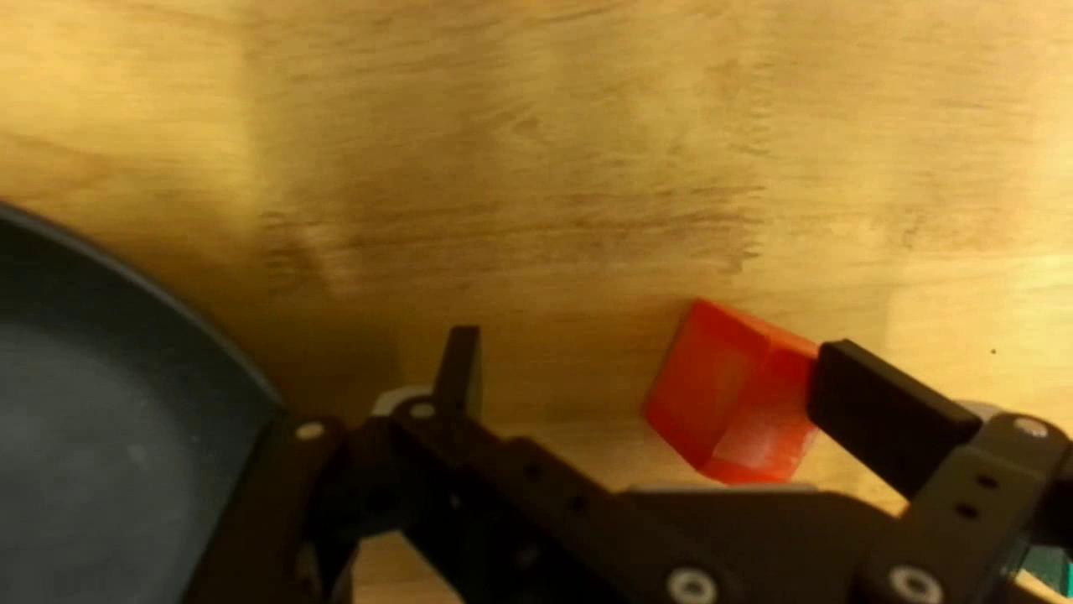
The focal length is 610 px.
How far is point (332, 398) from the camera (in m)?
0.17
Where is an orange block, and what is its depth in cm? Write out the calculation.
Position in the image: (728, 399)
Edges: (663, 365), (813, 433)
Span in the image = sqrt((813 - 663)**2 + (433 - 365)**2) = 165 px
Physical span ~ 4.3 cm
Distance = focal length * physical span / span in the image = 610 * 4.3 / 165 = 15.9 cm
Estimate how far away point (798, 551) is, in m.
0.09
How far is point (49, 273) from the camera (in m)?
0.13
